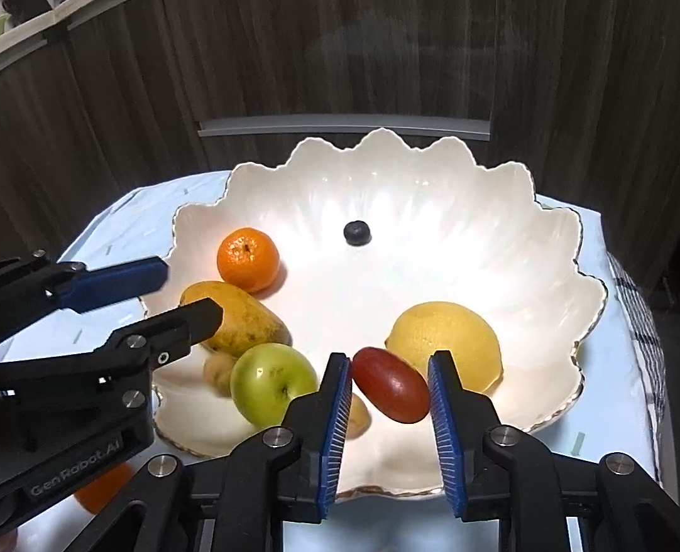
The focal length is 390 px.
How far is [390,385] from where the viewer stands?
10.6cm

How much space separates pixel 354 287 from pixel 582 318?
0.161 metres

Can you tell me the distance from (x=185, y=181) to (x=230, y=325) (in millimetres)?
288

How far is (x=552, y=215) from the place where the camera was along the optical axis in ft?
0.723

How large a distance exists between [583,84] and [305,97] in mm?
462

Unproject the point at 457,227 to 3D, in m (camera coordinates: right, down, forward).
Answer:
(0.089, -0.037, 0.283)

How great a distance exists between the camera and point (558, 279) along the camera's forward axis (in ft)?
0.661

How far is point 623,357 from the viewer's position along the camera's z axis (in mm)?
195

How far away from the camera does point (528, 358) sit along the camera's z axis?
0.192 m

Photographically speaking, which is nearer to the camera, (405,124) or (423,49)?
(423,49)

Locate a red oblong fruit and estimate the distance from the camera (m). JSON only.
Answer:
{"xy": [391, 384], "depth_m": 0.106}

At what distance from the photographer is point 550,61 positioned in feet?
1.461

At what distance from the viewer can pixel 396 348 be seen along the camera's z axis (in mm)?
192

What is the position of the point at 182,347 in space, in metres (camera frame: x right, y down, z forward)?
(-0.061, 0.028, 0.139)

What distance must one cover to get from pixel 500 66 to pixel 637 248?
46.5 cm

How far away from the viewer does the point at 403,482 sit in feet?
0.456

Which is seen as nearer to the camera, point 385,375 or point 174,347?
point 385,375

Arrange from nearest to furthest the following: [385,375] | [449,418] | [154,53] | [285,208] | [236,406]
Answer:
[449,418]
[385,375]
[236,406]
[285,208]
[154,53]
